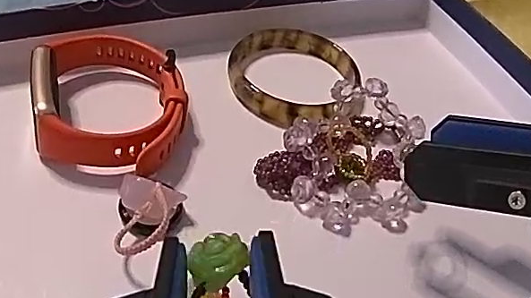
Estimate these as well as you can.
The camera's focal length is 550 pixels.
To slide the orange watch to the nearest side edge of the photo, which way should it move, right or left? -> Left.
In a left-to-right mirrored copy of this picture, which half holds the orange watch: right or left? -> Right.
